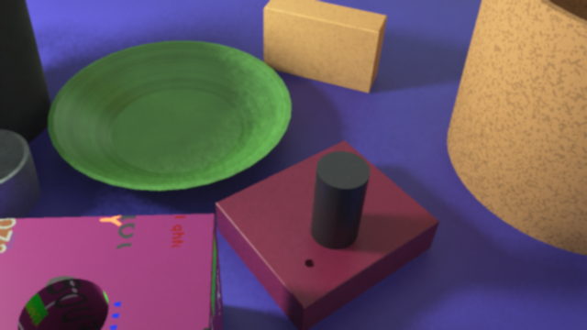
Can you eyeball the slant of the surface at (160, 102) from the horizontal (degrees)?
0°.
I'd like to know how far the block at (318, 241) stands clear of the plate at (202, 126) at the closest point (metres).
0.011 metres.
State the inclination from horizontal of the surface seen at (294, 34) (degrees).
90°.
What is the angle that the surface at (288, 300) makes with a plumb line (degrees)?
0°.
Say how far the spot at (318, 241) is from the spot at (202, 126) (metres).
0.131 metres.
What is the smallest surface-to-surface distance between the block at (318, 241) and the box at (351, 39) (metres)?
0.081 metres.
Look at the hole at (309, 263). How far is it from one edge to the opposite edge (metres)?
0.005 metres.
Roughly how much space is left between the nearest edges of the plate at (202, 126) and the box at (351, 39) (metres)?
0.021 metres.
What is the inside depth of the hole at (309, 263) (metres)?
0.003 metres.
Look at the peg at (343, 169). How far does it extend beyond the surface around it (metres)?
0.044 metres.
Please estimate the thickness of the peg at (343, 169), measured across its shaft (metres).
0.024 metres.
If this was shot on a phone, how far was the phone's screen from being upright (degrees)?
44°.
